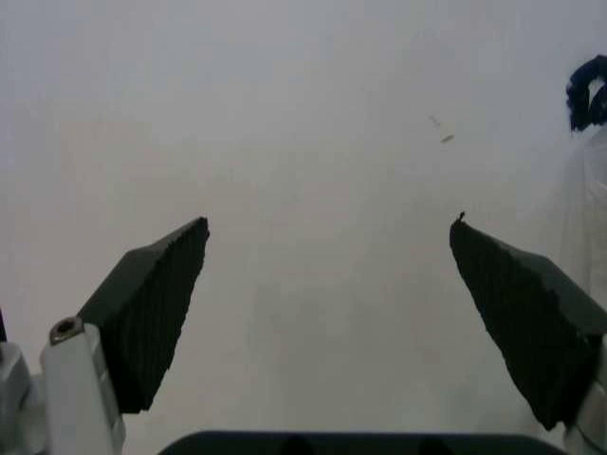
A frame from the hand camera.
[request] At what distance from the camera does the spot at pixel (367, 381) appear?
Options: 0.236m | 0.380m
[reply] 0.380m
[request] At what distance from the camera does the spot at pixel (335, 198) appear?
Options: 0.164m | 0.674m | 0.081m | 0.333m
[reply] 0.333m
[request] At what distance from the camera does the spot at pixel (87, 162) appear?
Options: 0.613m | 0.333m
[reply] 0.333m
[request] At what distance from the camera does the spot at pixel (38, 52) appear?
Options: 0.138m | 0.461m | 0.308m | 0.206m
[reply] 0.308m
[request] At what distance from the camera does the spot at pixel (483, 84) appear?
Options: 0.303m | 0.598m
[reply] 0.303m
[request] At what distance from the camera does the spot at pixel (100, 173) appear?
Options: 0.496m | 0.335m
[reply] 0.335m
